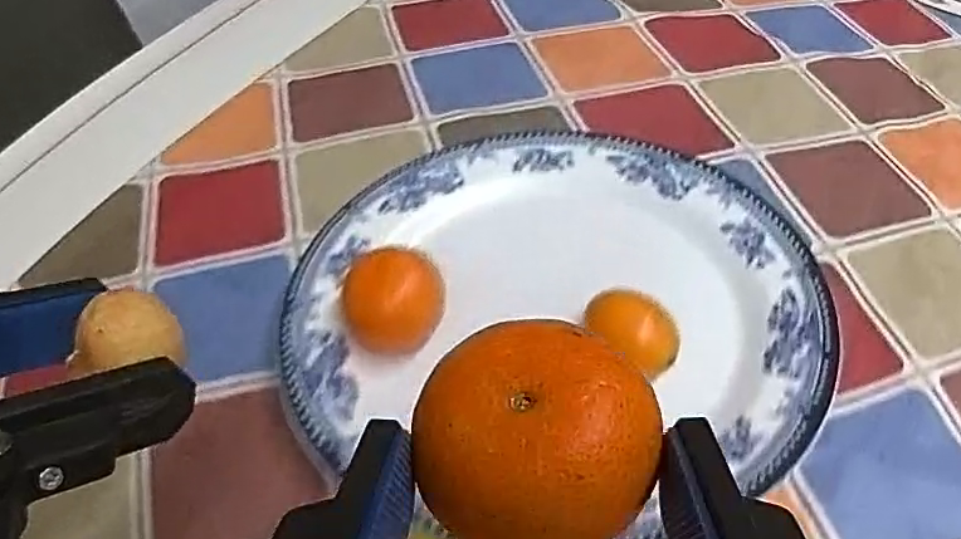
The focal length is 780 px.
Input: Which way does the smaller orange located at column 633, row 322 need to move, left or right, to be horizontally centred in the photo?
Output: left
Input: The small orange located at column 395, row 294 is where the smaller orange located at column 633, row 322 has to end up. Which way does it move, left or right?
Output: left
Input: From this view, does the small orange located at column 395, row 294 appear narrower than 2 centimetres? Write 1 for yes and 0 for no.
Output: 0
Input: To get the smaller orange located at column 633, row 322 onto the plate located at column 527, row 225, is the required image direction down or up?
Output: up
